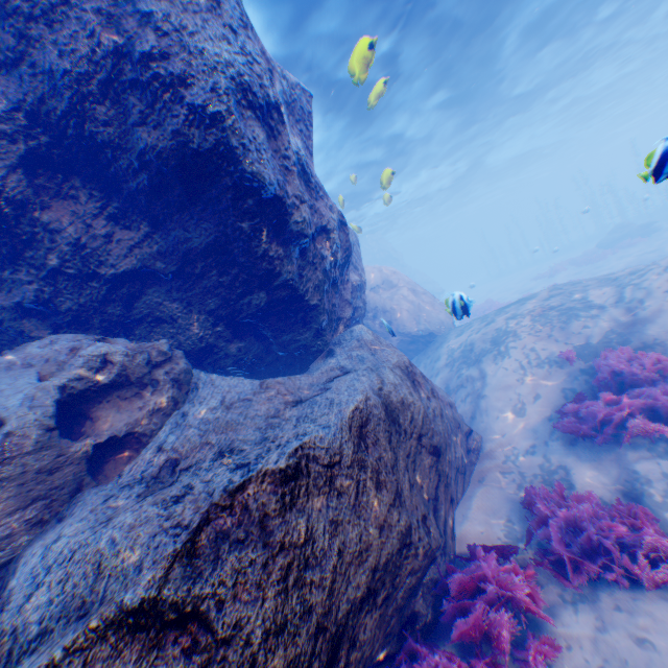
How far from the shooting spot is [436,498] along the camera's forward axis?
4.64m

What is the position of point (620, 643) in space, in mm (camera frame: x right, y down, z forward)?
(3019, 3261, 3520)

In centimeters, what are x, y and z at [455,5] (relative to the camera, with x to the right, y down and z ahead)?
(443, -1195, 1216)

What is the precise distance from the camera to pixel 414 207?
40469 millimetres

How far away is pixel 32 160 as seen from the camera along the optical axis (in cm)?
396

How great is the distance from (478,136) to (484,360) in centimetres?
2450

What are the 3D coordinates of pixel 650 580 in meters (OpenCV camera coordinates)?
(3.64, 2.83, 3.84)

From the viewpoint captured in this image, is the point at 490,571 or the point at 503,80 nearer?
the point at 490,571

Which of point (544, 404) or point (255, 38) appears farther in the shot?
point (544, 404)

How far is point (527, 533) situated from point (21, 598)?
5936 millimetres

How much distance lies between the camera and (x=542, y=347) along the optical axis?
823 centimetres

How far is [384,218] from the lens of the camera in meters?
39.3

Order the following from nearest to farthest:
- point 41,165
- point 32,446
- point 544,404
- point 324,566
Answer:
point 324,566
point 32,446
point 41,165
point 544,404

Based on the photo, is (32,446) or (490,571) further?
(490,571)

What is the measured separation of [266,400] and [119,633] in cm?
270

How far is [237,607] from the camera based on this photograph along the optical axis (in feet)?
7.00

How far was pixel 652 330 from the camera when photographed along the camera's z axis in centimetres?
695

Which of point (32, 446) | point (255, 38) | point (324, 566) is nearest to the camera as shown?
point (324, 566)

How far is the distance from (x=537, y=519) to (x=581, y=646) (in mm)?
1661

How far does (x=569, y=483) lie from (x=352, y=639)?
4854mm

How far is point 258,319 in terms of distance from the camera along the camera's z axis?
19.9 ft

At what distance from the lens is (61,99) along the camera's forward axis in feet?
12.5

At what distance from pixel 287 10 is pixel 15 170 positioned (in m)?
9.57
